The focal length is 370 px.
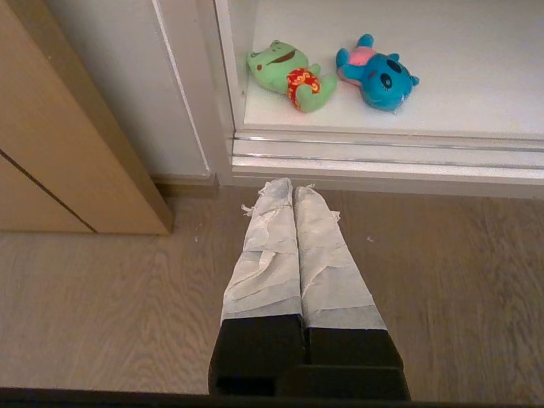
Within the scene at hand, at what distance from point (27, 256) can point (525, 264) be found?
1.012 metres

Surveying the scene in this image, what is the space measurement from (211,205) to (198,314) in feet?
0.753

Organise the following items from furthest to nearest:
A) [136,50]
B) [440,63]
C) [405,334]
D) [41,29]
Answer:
[440,63], [405,334], [136,50], [41,29]

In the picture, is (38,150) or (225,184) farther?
(225,184)

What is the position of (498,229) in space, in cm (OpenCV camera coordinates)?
(46.2, 5.3, 77.5)

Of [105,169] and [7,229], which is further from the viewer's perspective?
[7,229]

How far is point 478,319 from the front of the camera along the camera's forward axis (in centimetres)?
69.7

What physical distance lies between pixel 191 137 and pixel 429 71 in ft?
1.864

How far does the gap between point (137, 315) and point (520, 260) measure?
0.756 m

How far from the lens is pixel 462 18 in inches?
36.52

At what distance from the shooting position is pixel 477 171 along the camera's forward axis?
2.480 ft

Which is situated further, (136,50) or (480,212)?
(480,212)

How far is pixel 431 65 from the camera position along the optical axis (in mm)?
861

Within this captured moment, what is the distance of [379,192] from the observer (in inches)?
31.86

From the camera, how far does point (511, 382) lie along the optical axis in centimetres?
65.2

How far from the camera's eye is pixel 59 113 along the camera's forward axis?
16.00 inches

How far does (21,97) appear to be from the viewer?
385mm

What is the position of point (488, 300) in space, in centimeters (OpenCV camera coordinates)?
(40.6, 18.3, 71.2)

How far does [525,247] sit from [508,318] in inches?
6.06

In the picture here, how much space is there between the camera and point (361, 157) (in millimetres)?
768

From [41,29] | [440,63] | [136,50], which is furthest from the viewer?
[440,63]

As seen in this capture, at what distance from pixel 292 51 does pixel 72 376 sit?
770 millimetres

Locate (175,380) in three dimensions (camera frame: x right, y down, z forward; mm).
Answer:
(-175, 316, 647)
